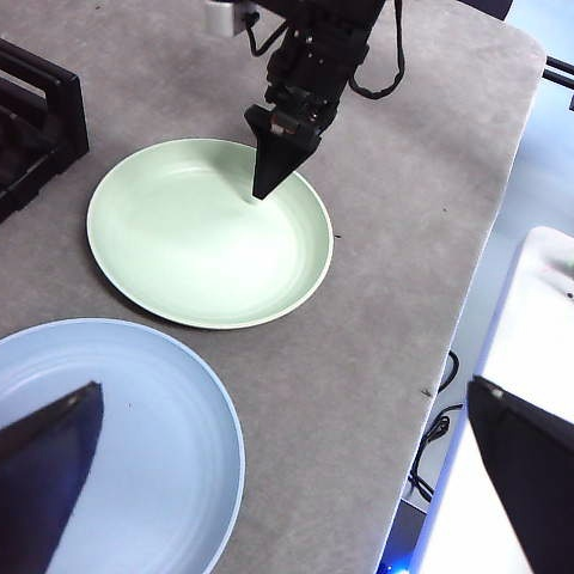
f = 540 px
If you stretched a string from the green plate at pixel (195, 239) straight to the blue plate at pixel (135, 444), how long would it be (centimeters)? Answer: around 37.6 centimeters
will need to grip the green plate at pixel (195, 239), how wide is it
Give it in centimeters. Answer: around 20.0 centimeters
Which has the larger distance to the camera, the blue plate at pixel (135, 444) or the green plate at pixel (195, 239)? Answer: the green plate
